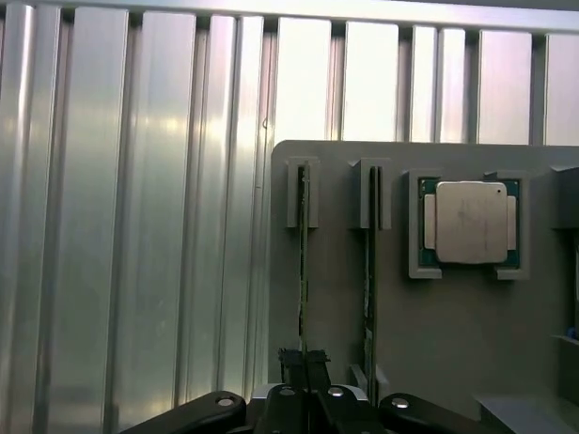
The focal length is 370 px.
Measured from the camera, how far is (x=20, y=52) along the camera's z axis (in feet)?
0.70

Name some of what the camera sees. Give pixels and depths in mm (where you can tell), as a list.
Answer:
- processor chip [469, 223]: 193 mm
- grey holder [436, 352]: 203 mm
- ram [303, 267]

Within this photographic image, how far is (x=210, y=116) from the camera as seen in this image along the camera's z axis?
0.706 ft

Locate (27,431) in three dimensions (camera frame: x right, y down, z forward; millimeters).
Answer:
(-149, 122, 204)

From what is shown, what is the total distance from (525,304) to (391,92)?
0.14 m

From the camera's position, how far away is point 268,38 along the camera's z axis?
0.22 metres

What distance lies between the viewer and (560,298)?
206mm

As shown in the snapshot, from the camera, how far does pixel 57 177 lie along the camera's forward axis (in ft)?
0.69

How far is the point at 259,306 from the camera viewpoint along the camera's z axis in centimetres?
21.1

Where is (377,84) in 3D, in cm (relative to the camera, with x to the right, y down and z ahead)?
(5.2, -7.8, 21.8)

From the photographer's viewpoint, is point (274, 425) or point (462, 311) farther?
point (462, 311)

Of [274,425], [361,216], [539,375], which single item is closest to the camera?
[274,425]

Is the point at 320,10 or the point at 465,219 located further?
the point at 320,10

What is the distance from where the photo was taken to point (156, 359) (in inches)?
8.17

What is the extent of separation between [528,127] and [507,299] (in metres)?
0.10

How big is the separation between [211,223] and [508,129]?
182 mm

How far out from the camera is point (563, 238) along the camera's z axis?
20.8 cm

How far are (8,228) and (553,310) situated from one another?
0.31m
